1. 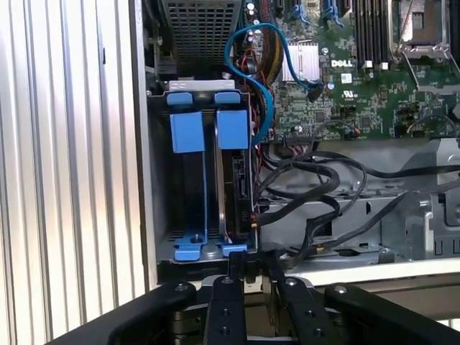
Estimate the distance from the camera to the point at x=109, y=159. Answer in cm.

33.0

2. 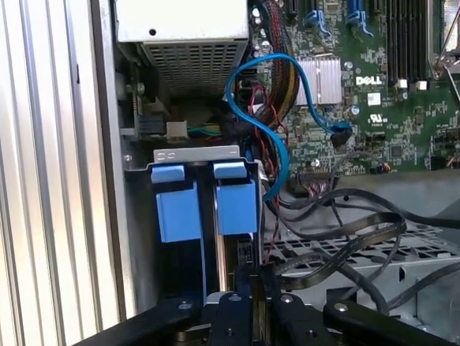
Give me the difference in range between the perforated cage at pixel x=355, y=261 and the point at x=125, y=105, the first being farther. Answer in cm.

9.3

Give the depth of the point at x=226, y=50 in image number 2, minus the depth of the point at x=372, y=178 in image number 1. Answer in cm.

-18.8

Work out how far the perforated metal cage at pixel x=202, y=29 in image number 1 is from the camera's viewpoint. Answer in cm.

22.1

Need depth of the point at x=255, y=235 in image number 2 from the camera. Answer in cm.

17.0

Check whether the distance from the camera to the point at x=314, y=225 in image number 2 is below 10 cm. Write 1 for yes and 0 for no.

0

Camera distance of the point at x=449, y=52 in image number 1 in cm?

35.1

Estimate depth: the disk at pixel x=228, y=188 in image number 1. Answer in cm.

19.9

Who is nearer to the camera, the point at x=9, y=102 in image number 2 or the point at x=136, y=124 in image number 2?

point at x=136, y=124 in image number 2

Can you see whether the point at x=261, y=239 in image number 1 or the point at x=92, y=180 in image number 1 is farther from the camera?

point at x=92, y=180 in image number 1

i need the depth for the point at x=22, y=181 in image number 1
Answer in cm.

31.8

